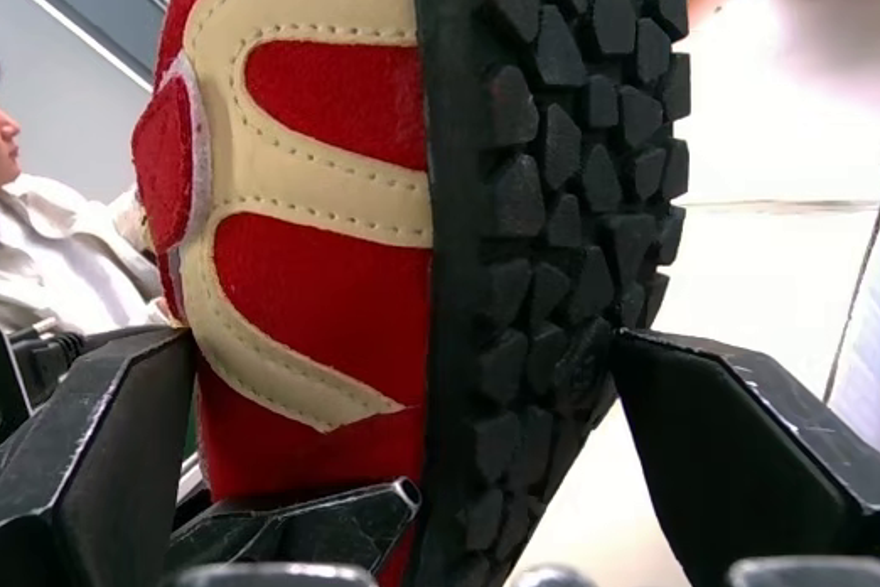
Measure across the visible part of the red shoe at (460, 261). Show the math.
True size: about 8.3 cm
Endpoints: (160, 261), (671, 261)
Apparent size = 671 - 160 = 511 px
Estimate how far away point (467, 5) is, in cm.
7.5
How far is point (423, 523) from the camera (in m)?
0.10
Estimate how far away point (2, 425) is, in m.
0.14
